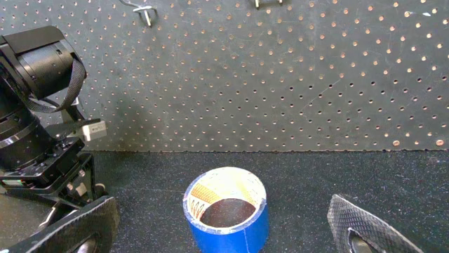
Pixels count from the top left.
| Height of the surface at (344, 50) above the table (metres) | 0.15 |
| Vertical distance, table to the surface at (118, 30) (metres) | 0.21 |
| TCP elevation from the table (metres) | 0.16 |
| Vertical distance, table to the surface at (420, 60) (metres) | 0.13 |
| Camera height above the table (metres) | 0.23 |
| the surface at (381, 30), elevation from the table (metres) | 0.17 |
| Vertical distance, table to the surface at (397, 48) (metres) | 0.15 |
